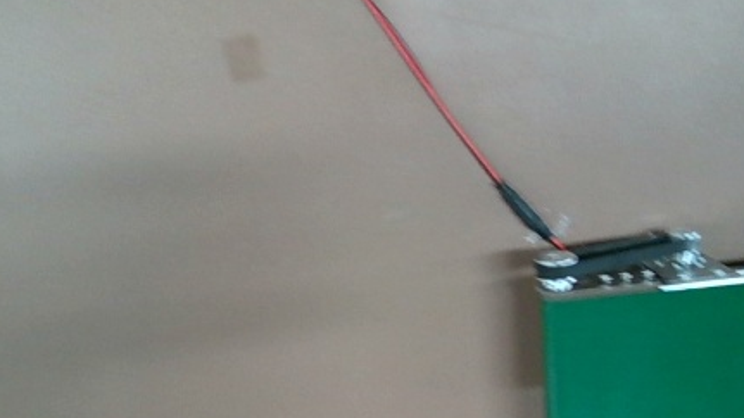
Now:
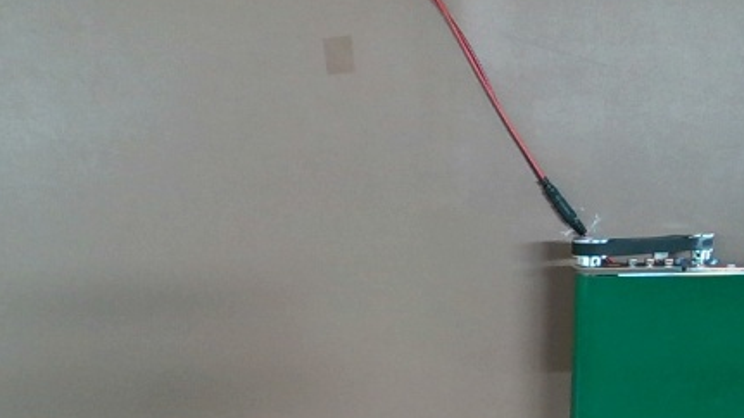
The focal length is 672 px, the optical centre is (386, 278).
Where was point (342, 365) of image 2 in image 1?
[296, 402]
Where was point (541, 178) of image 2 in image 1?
[495, 180]
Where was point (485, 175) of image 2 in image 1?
[432, 182]
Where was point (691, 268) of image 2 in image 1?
[673, 279]
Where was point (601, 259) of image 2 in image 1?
[570, 283]
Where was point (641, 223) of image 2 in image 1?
[616, 219]
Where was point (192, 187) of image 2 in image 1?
[98, 229]
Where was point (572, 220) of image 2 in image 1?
[535, 224]
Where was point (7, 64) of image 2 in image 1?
out of view
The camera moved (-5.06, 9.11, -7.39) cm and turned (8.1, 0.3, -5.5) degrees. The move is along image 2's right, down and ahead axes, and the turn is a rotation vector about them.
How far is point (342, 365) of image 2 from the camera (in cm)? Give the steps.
Same point in image 1: (296, 402)
Lens distortion: small
Corrected for the turn = (296, 402) rotated by (-8.1, -0.3, 5.5) degrees = (273, 494)
Shift in y = 494 - 365 = 129 px
Pixels from centre = 494 - 278 = 216 px
Depth = (focal length · move down - pixels from centre · move ahead) / shift = (672 · 9.11 - 216 · (-7.39)) / 129 = (6121.92 - (-1596.24)) / 129 = 7718.16 / 129 = 59.8 cm
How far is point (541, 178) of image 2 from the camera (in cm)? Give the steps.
Same point in image 1: (495, 180)
Lens distortion: small
Corrected for the turn = (495, 180) rotated by (-8.1, -0.3, 5.5) degrees = (495, 286)
Shift in y = 286 - 178 = 108 px
Pixels from centre = 286 - 278 = 8 px
Depth = (focal length · move down - pixels from centre · move ahead) / shift = (672 · 9.11 - 8 · (-7.39)) / 108 = (6121.92 - (-59.12)) / 108 = 6181.04 / 108 = 57.2 cm
